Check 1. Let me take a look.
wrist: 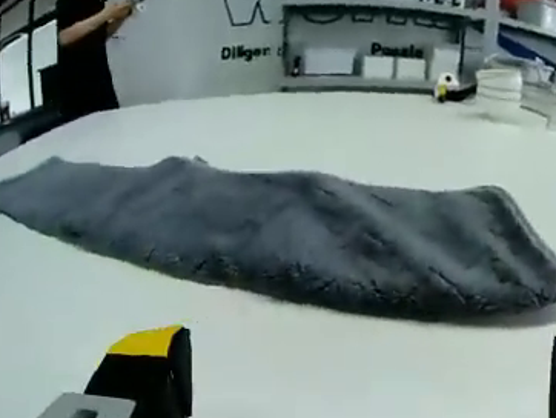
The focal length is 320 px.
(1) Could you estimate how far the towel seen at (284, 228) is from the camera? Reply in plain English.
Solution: Its depth is about 9.5 inches.
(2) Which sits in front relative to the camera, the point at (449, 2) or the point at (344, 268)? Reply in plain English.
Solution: the point at (344, 268)
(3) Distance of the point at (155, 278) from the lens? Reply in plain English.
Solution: I'd say 8.9 inches.
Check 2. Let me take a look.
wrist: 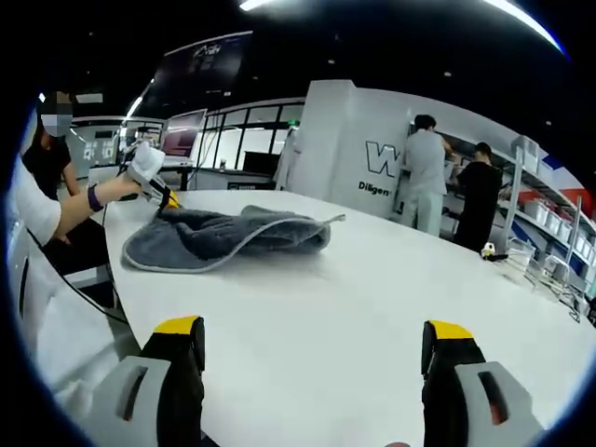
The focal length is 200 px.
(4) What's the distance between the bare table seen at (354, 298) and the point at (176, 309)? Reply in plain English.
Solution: About 9.0 inches apart.
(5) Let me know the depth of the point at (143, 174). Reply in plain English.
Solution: It's roughly 11.4 inches from the lens.
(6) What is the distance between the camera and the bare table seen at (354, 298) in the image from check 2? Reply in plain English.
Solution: I'd estimate 10.5 inches.
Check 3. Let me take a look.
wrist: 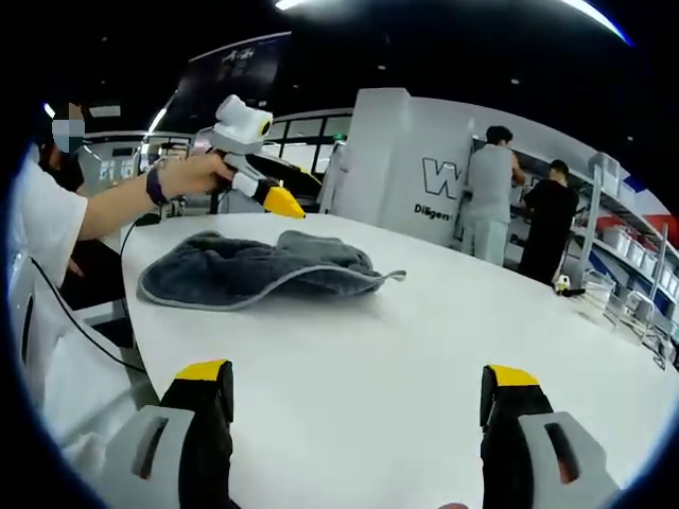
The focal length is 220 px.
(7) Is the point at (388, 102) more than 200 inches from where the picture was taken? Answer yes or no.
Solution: no
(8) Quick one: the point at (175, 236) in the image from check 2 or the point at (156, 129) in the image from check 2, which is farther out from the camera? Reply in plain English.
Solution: The point at (156, 129) in the image from check 2, I'd say.
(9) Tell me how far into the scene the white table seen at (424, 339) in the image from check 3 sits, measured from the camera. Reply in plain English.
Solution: Looks like 10.2 inches.
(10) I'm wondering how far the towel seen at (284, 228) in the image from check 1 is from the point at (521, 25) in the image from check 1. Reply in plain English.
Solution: That's roughly 99.3 inches.
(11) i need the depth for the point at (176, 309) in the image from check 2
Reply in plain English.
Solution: Depth: 6.3 inches.
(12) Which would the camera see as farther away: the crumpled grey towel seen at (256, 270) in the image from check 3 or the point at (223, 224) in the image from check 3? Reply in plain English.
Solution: That's the point at (223, 224) in the image from check 3.
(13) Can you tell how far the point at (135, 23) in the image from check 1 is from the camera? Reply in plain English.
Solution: About 91.8 inches from the camera.
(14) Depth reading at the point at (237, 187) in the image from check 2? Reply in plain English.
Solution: It's roughly 94.4 inches from the lens.
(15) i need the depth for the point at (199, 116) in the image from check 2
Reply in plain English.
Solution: It's roughly 25.0 inches from the lens.
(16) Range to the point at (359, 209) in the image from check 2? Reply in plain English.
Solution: Close to 110.6 inches.
